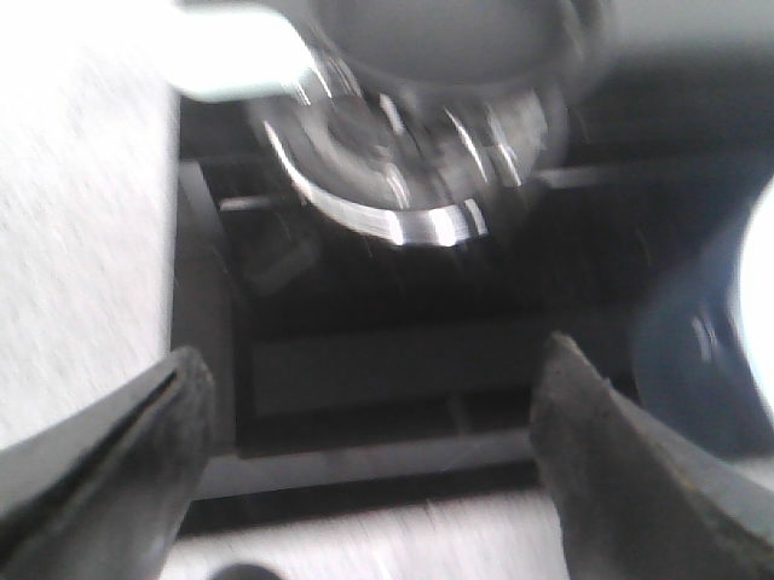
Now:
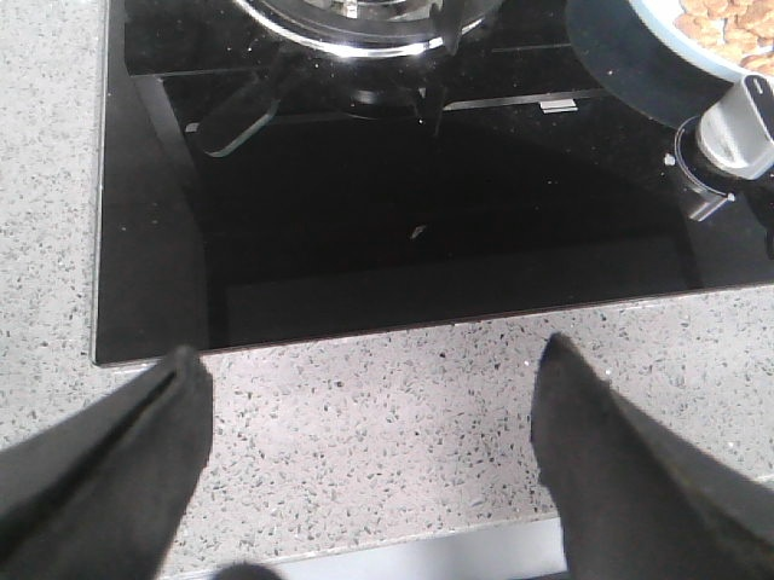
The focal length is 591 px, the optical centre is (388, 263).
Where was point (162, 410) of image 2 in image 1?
on the gripper
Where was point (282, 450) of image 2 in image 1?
out of view
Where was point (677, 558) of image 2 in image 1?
on the gripper
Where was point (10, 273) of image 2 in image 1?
hidden
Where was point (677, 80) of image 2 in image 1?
[706, 239]
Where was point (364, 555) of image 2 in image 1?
out of view
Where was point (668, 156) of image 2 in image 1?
[698, 322]
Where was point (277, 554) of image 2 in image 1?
out of view
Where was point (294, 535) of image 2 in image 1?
out of view
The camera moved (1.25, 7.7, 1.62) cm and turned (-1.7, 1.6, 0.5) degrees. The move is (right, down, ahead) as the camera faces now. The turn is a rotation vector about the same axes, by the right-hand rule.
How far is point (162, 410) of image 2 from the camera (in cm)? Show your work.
Match in image 1: it moves with the camera, so can't triangulate
Depth by eye ≈ 9.0 cm
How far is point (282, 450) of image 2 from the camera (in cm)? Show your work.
Match in image 1: out of view, so can't triangulate
Depth by eye ≈ 24.5 cm
